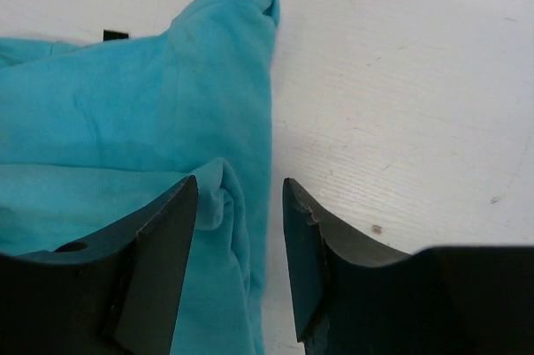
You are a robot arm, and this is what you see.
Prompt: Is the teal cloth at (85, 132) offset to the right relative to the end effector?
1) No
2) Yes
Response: 1) No

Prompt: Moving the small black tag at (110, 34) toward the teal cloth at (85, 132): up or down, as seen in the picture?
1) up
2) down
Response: 2) down

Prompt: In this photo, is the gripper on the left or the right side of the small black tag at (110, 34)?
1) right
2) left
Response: 1) right

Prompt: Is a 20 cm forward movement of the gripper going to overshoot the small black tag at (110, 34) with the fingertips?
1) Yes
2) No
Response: 1) Yes

